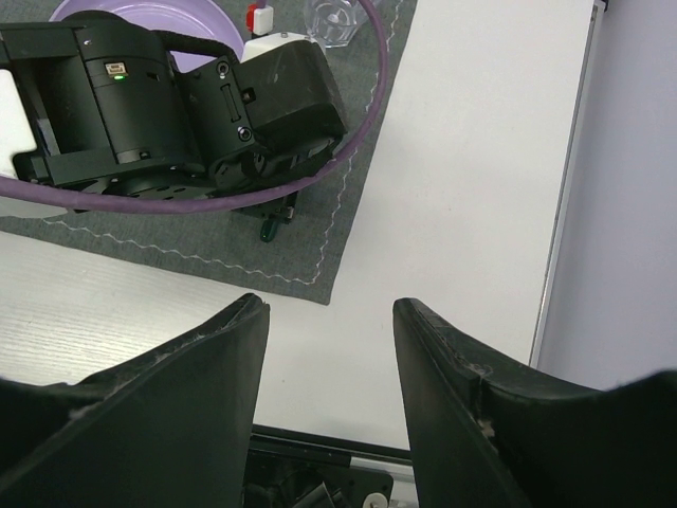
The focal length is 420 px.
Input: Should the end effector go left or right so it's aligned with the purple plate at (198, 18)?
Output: Left
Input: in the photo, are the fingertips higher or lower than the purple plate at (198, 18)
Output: Lower
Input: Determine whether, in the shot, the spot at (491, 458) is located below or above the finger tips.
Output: Below
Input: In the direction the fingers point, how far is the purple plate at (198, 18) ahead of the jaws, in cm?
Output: Approximately 39.5 centimetres
